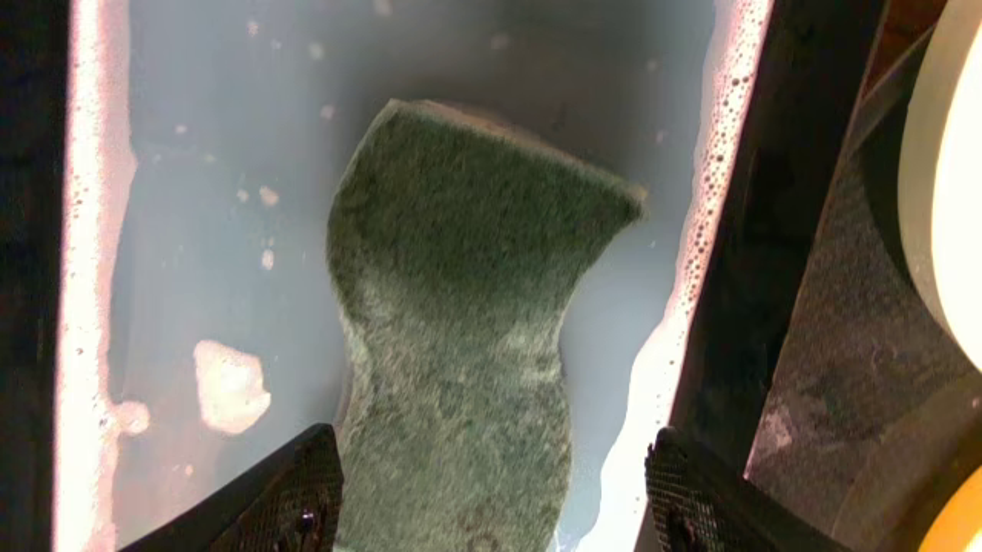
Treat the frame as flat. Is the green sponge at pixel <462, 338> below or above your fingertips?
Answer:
above
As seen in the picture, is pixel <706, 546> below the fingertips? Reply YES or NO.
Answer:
YES
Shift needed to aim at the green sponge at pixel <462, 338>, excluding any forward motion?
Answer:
left: 0.8 cm and up: 0.0 cm
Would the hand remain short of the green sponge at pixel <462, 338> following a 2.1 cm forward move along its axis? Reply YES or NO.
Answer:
YES
